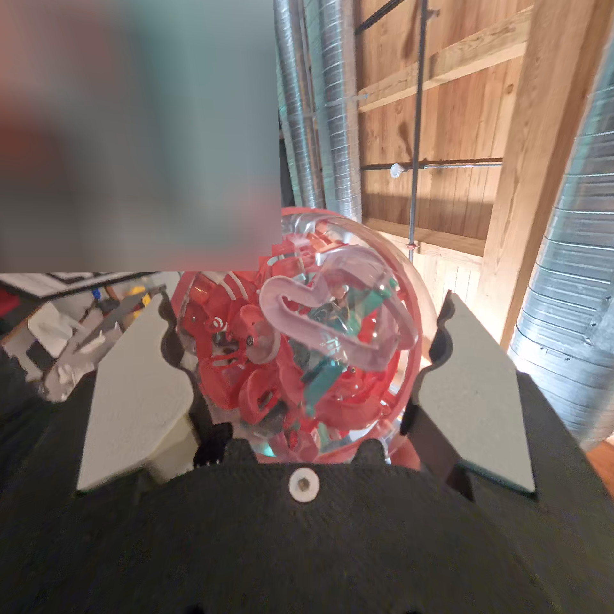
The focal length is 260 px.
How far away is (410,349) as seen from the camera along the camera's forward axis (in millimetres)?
142

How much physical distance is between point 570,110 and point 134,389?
5.739 feet

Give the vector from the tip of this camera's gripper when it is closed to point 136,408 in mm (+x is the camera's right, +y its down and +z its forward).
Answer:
(-45, 41, -85)

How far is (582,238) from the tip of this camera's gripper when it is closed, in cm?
129.0

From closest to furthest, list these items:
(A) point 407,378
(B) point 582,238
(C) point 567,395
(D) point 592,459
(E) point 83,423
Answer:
(E) point 83,423 < (A) point 407,378 < (B) point 582,238 < (C) point 567,395 < (D) point 592,459

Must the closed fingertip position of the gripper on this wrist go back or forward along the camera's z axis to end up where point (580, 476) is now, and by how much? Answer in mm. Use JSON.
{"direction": "back", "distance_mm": 98}

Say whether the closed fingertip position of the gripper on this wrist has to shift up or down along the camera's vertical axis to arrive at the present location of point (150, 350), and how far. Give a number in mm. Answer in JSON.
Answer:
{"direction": "down", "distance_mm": 29}

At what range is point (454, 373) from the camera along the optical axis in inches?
3.08

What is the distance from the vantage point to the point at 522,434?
63mm

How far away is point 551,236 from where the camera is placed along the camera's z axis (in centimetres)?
103.1

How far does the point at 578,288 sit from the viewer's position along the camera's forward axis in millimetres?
993

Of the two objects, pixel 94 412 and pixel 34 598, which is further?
pixel 94 412

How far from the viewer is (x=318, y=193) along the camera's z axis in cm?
339.4

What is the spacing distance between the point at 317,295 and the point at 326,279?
0.036 ft

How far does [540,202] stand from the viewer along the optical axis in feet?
4.136

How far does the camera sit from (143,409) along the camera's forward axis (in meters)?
0.067

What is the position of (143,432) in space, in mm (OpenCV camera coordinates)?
(-39, 30, 62)

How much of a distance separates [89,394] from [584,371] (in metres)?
1.589

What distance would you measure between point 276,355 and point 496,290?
1894mm

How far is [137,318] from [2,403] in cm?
33.1

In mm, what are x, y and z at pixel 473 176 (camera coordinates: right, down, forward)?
(1325, -1040, 2051)

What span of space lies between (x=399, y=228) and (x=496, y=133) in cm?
110.4

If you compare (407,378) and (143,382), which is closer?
(143,382)

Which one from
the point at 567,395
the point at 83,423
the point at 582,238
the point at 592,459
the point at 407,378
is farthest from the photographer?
the point at 592,459

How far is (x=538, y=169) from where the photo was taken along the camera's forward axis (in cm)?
121.7

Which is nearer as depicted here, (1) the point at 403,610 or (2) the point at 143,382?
(1) the point at 403,610

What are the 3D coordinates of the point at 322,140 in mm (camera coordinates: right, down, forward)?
(158, -1703, 2630)
